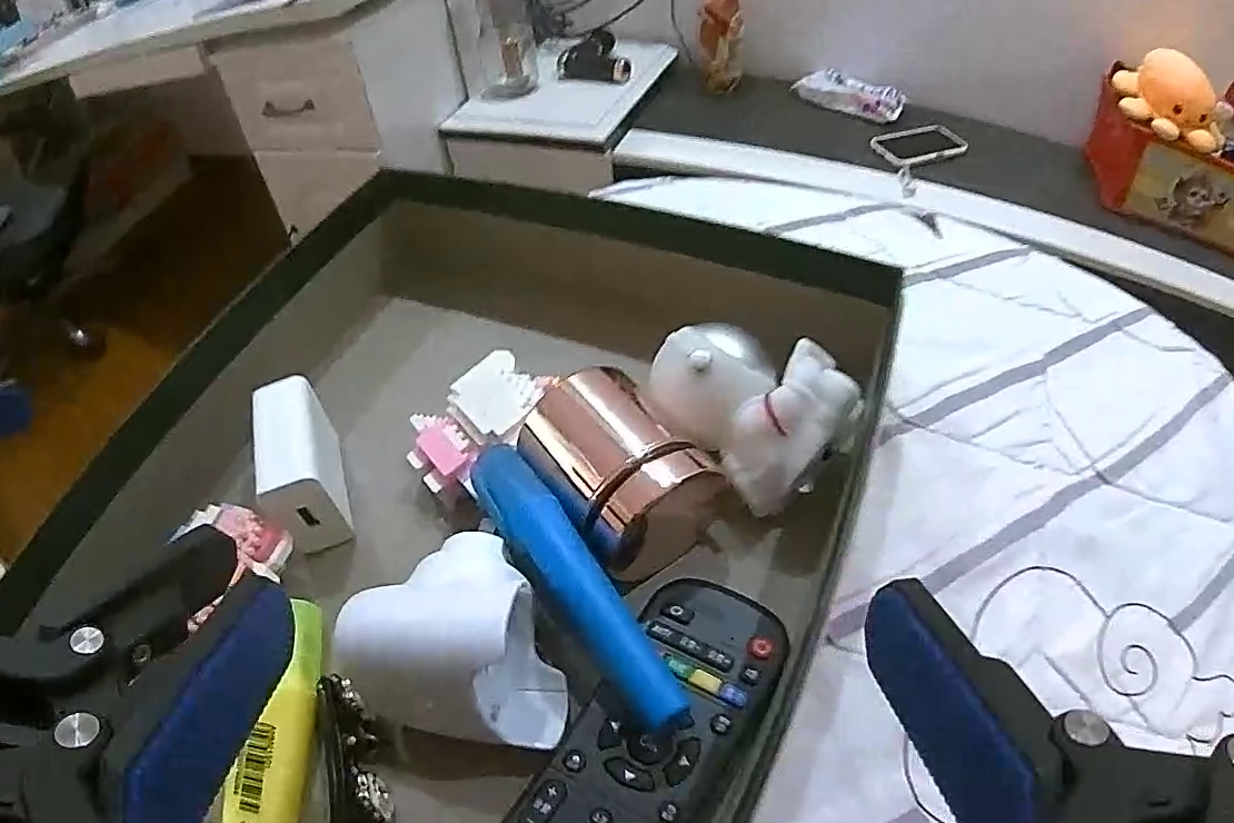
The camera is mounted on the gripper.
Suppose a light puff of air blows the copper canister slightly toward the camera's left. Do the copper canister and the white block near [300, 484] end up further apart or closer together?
closer together
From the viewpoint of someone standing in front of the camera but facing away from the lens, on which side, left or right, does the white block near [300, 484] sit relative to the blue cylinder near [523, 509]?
left
